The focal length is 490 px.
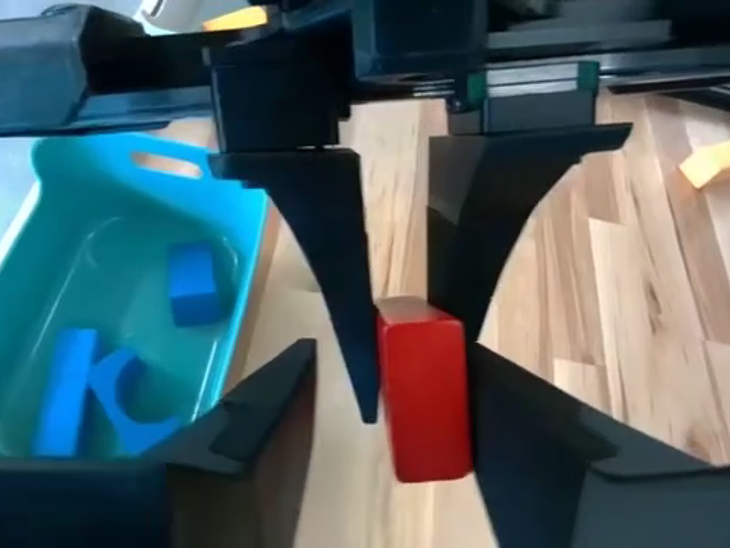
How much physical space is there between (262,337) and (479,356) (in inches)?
10.18

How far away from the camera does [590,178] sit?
1.546 ft

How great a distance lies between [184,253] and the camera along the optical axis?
0.335m

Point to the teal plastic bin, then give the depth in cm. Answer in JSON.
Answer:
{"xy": [43, 289], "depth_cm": 30.4}

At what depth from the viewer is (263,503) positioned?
6.1 centimetres

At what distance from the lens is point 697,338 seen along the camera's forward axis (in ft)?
1.334

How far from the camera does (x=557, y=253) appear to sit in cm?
42.1

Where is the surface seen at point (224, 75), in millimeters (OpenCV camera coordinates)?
(-30, -43, 106)

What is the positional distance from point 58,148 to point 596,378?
398mm

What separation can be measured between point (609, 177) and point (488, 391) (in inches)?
18.06

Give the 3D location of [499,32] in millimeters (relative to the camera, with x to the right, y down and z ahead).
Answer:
(29, -51, 106)

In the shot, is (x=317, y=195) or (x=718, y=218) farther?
(x=718, y=218)

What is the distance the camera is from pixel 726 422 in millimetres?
375

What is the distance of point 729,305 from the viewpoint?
0.431 metres

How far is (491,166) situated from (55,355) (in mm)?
280

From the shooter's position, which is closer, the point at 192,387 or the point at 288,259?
the point at 192,387

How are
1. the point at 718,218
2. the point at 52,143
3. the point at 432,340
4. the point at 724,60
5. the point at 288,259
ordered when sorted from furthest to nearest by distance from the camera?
the point at 718,218, the point at 288,259, the point at 52,143, the point at 724,60, the point at 432,340

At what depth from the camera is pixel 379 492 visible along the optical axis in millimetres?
302
